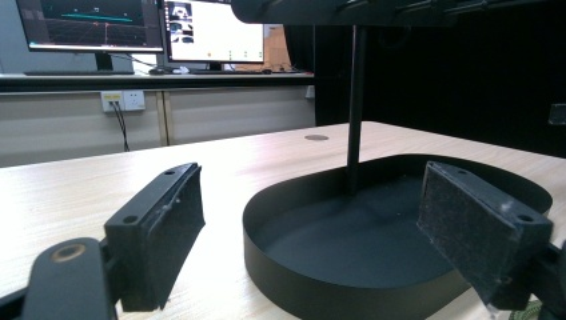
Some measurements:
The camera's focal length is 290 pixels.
Input: depth of the spot at (379, 162)
1. 22 cm
2. 34 cm
Output: 2.
Input: depth of the counter at (80, 186)
1. 7 cm
2. 20 cm
3. 12 cm
4. 35 cm
Output: 4.
Input: depth of the tray at (301, 280)
1. 15 cm
2. 25 cm
Output: 1.
Input: depth of the spot at (463, 290)
1. 31 cm
2. 18 cm
3. 54 cm
Output: 2.
Input: depth of the spot at (547, 90)
1. 36 cm
2. 78 cm
Output: 2.
